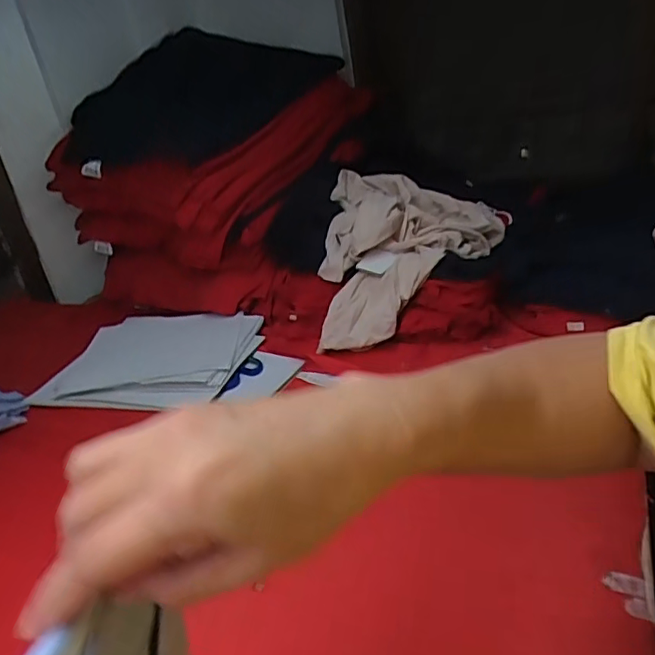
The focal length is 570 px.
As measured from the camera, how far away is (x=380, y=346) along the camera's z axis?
834 mm

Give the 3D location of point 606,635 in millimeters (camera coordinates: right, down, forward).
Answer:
(219, 242, 447)

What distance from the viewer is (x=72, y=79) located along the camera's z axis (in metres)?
1.353

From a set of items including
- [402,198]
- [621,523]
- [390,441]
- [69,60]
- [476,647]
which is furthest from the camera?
[69,60]

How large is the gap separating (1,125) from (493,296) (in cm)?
97.7

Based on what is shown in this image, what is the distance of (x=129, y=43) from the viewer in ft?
4.173

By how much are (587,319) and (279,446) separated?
715 mm

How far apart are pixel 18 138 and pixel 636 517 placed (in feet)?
3.944

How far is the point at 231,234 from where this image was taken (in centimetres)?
91.3

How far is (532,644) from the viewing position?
17.77 inches

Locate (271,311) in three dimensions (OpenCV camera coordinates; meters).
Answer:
(-0.093, -0.026, 0.943)

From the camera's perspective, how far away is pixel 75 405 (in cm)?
80.2

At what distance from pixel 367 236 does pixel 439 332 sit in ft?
0.607

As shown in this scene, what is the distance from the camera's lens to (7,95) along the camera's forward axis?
1.088 m

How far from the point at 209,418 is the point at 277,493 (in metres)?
0.038

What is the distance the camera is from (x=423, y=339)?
0.837m

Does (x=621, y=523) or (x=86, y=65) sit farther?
(x=86, y=65)

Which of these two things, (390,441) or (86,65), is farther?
(86,65)

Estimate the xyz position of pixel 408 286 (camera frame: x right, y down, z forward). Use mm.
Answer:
(116, -59, 822)

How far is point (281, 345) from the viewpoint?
0.913 meters

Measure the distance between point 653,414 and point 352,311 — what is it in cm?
57.9

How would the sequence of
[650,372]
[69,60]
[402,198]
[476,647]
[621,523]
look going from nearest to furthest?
1. [650,372]
2. [476,647]
3. [621,523]
4. [402,198]
5. [69,60]

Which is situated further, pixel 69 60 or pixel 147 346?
pixel 69 60
